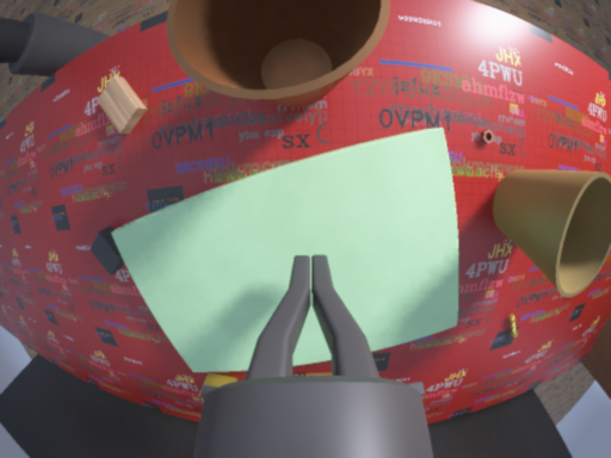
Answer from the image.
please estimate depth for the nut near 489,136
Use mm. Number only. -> 152
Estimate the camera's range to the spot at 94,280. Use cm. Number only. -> 22.2
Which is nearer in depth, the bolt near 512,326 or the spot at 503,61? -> spot at 503,61
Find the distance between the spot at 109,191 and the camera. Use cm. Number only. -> 18.5
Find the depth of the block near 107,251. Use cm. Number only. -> 18.4
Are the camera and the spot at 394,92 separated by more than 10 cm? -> yep
